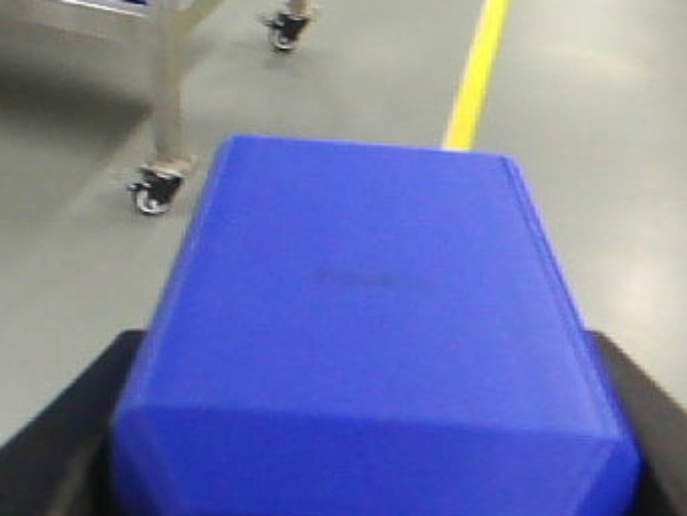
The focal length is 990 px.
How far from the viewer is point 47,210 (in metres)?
1.837

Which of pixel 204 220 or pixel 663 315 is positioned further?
pixel 663 315

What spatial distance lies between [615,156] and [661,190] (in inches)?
5.55

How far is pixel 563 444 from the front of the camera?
8.9 cm

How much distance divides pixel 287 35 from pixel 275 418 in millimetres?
2370

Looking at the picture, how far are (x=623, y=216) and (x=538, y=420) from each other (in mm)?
1947

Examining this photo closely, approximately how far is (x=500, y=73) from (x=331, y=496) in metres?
2.393

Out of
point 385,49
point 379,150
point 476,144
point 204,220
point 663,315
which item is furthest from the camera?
point 385,49

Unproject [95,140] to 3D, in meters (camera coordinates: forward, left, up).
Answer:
(2.035, 0.504, 0.241)

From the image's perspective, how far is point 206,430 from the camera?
0.089 meters

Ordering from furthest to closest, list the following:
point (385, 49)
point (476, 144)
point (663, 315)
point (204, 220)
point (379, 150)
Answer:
point (385, 49)
point (476, 144)
point (663, 315)
point (379, 150)
point (204, 220)

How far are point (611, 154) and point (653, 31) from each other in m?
0.722

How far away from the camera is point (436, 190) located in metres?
0.141

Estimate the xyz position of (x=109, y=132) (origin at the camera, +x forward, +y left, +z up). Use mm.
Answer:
(2066, 484, 262)

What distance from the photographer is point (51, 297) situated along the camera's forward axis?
1.656 m

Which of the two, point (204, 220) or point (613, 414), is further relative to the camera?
point (204, 220)

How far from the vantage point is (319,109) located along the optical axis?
7.191 feet

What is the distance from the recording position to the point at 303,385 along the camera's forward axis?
0.094 metres

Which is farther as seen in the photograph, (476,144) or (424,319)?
(476,144)

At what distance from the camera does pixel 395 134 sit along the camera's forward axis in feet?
6.968

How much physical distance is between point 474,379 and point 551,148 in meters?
2.112

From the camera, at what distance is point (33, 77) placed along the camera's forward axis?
2.207 metres

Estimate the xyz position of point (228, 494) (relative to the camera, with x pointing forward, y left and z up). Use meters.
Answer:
(0.086, 0.009, -0.019)
